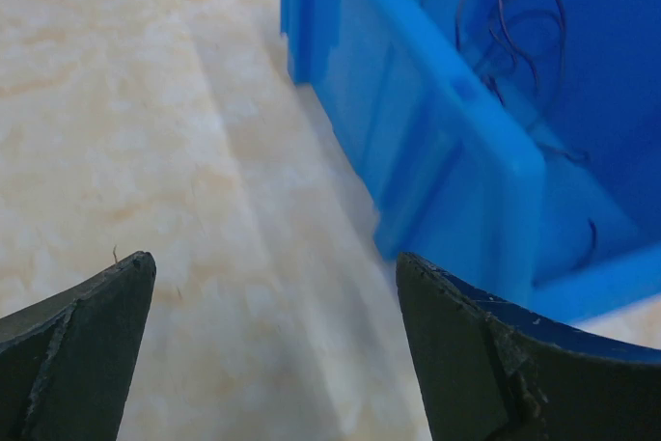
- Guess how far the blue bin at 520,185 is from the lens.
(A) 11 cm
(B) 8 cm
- (A)
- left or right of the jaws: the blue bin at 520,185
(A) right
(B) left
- (A)
